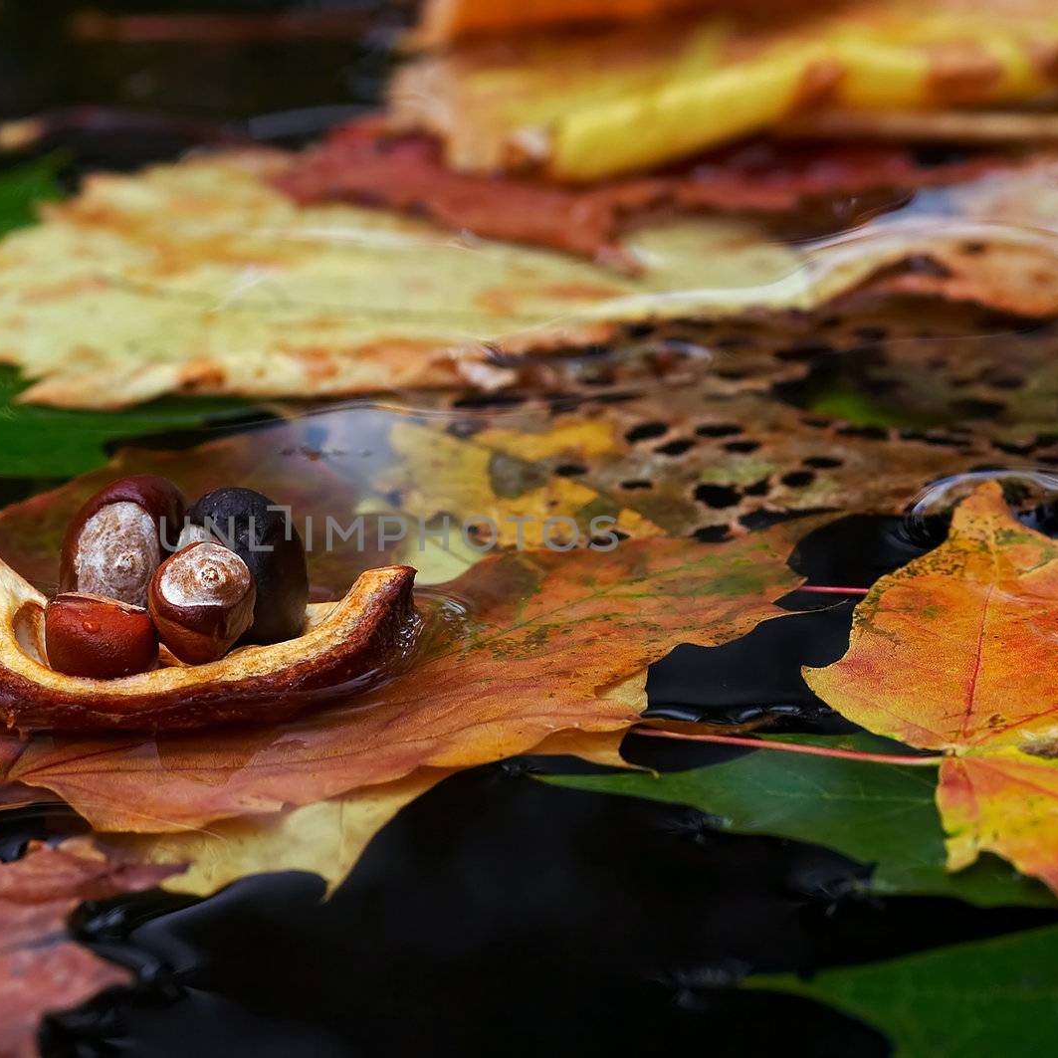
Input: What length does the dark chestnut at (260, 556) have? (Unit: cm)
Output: 1.8
